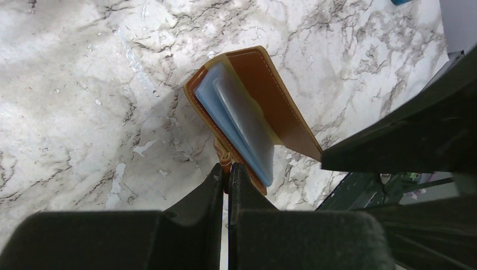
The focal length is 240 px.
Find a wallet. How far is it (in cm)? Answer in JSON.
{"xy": [237, 95], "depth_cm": 18.4}
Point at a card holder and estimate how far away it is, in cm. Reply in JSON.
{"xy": [247, 63], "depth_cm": 16.6}
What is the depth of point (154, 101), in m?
0.189
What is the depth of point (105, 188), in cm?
17.3
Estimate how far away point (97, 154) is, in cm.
17.0
